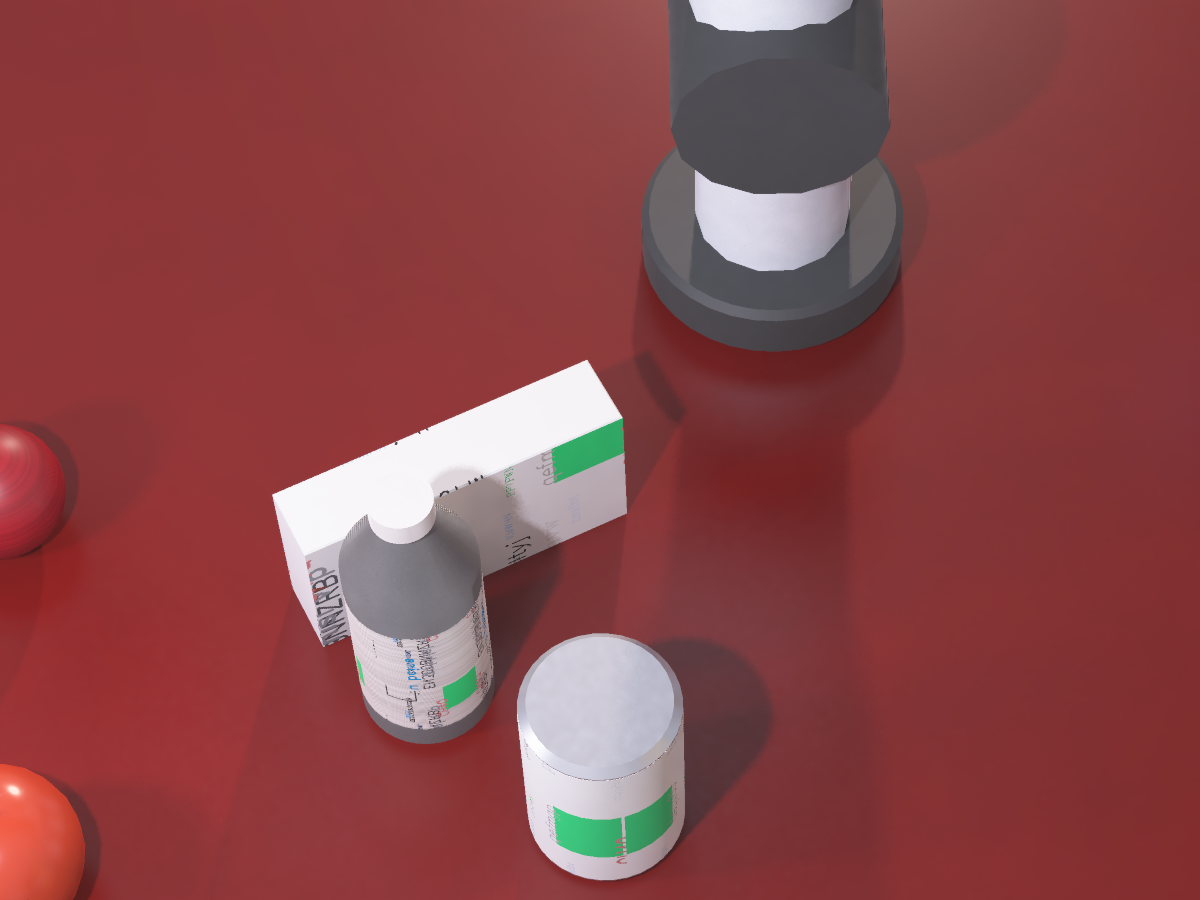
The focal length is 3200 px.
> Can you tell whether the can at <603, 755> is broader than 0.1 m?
no
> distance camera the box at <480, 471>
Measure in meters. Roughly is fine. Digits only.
1.5
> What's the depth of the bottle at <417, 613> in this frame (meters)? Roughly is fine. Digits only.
1.4
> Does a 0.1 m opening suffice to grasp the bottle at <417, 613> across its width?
yes
